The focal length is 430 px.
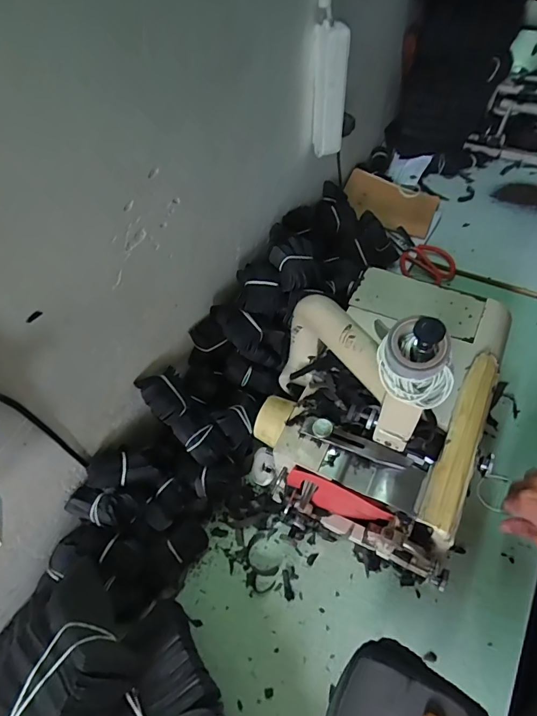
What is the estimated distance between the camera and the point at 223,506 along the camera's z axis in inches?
24.13

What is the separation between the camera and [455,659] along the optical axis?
0.491 m

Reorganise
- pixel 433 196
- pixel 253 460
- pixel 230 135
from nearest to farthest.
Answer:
pixel 230 135 < pixel 253 460 < pixel 433 196

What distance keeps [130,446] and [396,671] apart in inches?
16.21

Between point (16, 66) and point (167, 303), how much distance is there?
13.16 inches

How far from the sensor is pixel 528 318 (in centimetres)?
72.3

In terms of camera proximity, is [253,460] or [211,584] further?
[253,460]

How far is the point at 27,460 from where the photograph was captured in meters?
0.452

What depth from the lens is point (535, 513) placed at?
453 mm

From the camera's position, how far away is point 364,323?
592mm

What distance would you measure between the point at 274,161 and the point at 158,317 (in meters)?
0.342

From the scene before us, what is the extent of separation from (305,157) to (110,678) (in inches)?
29.21

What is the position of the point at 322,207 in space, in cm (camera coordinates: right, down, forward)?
(10.3, -28.8, 81.2)

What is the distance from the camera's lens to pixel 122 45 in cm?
48.4

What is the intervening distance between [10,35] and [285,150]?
39.1 centimetres

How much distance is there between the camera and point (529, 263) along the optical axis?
80.3cm

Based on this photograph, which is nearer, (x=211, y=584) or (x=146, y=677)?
(x=146, y=677)

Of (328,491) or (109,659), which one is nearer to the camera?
(109,659)

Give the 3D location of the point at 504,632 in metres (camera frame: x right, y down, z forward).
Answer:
(0.275, 0.320, 0.500)

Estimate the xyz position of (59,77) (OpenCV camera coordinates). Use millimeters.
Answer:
(-256, -343, 515)

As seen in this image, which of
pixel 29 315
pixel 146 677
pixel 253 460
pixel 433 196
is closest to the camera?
pixel 29 315

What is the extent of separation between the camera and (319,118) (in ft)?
2.129

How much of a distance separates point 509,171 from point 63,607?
3.505 feet
